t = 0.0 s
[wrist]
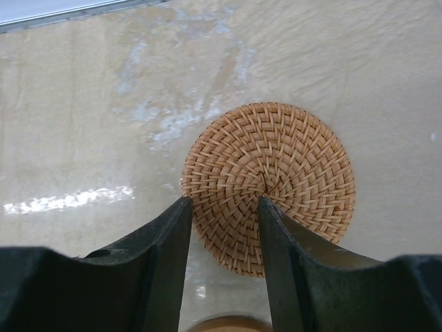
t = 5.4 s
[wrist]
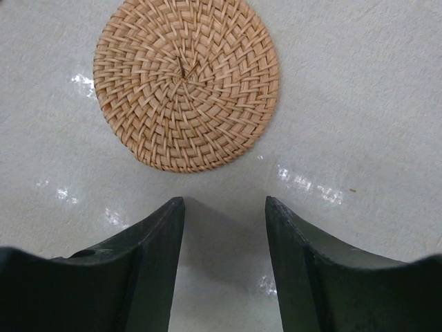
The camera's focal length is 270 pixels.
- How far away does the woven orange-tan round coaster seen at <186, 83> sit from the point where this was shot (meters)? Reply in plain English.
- Relative to the camera, the woven orange-tan round coaster seen at <186, 83> sits at a depth of 0.143 metres.
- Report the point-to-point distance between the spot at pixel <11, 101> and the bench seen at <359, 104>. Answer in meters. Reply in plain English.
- Taking depth into account, the spot at pixel <11, 101> and the bench seen at <359, 104> are 0.192 metres apart.
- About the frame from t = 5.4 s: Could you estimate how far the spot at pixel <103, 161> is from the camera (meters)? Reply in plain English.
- Seen from the camera, the spot at pixel <103, 161> lies at a depth of 0.152 metres.
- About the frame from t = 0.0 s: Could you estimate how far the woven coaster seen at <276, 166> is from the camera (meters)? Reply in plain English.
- The distance from the camera to the woven coaster seen at <276, 166> is 0.151 metres.
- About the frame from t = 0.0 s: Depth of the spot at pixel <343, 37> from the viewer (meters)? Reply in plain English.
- The estimated depth of the spot at pixel <343, 37> from the camera is 0.156 metres.
